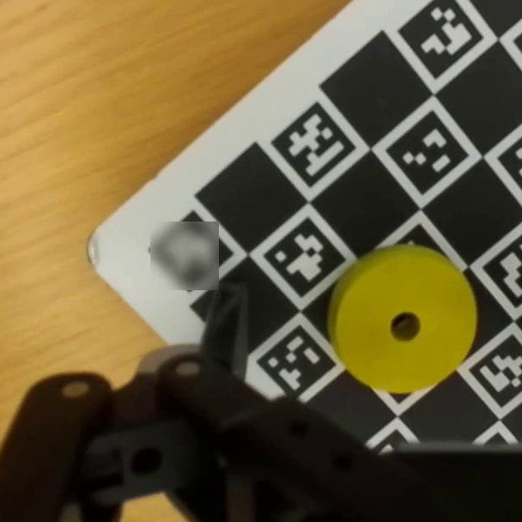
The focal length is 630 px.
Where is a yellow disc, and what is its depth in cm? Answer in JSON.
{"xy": [402, 314], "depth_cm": 15.9}
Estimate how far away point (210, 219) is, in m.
0.15
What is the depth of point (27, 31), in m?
0.16
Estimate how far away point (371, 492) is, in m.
0.08
